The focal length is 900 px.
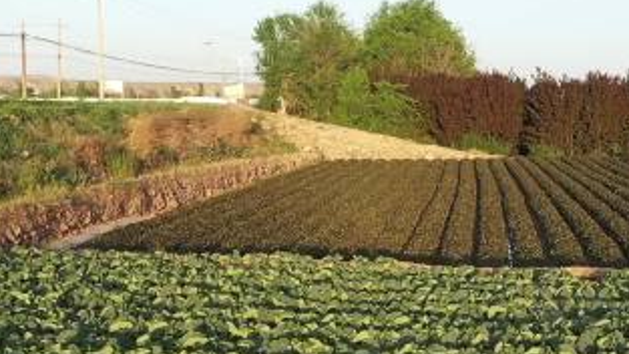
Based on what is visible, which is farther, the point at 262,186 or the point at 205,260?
the point at 262,186

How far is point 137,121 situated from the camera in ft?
104

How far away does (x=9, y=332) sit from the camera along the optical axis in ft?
24.6

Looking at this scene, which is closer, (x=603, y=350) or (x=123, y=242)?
(x=603, y=350)

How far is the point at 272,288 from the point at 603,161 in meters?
25.7

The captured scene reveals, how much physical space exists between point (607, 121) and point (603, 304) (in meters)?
33.5

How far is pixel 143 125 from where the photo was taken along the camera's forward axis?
3110 centimetres

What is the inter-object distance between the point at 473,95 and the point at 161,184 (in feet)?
75.6

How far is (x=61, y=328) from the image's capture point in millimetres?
7536

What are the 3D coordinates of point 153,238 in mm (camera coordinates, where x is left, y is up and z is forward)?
(2520, -988, 14972)

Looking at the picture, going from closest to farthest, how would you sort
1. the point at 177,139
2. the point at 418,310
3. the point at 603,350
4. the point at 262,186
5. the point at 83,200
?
the point at 603,350 < the point at 418,310 < the point at 83,200 < the point at 262,186 < the point at 177,139

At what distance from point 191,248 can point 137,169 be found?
40.3 ft

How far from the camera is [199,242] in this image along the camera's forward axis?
569 inches

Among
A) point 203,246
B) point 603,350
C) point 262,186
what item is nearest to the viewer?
point 603,350

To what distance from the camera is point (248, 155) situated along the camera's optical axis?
31449mm

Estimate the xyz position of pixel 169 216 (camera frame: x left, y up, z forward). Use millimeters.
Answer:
(2749, -770, 18135)

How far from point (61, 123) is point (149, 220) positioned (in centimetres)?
1327

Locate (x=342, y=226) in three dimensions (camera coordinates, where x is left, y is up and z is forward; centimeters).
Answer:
(-51, -87, 1607)

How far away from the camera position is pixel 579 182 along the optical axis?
934 inches

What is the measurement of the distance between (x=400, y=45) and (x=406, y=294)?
196 feet

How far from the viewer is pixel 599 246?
13.0 metres

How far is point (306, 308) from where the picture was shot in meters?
8.12

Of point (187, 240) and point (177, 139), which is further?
point (177, 139)
